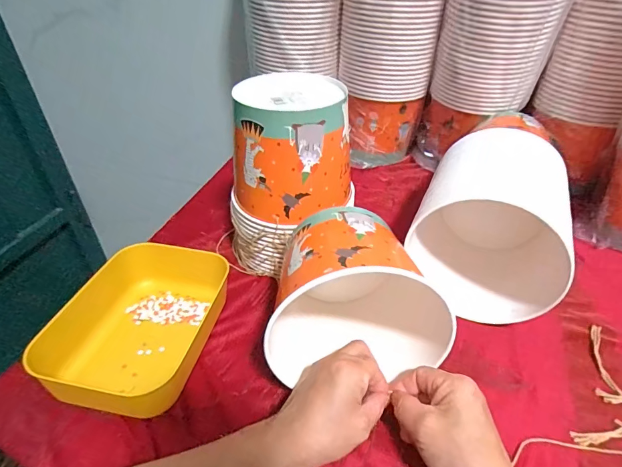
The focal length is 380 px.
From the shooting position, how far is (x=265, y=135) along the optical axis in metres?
0.404

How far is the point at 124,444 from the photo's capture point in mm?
333

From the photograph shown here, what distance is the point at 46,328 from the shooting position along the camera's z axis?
36.5cm

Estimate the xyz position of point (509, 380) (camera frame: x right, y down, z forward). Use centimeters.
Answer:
(20.8, 15.4, 40.0)

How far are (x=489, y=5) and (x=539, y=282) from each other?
392 millimetres

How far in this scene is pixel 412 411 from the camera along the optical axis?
314 mm

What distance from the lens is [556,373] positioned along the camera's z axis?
0.404 m

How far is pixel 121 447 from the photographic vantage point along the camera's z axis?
0.331 metres

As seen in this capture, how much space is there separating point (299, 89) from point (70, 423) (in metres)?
0.416

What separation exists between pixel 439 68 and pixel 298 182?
39.4 cm

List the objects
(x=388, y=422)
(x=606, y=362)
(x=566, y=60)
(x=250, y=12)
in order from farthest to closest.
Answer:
(x=250, y=12) > (x=566, y=60) > (x=606, y=362) > (x=388, y=422)

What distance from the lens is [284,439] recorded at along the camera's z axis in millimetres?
291

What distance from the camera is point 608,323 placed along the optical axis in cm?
45.5

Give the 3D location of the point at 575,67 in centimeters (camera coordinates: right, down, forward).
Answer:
(39.5, -24.7, 57.1)

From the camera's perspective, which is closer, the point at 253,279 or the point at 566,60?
the point at 253,279

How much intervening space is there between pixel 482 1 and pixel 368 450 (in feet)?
1.948

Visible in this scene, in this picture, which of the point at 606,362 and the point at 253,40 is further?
the point at 253,40

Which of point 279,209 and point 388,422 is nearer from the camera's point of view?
point 388,422

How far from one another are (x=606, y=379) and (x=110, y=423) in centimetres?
48.9

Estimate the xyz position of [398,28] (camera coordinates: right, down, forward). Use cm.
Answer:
(14.5, -34.1, 63.4)

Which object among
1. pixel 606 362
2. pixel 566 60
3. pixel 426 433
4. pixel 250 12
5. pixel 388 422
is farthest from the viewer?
pixel 250 12

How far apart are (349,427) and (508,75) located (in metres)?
0.556

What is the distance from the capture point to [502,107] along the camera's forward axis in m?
0.618
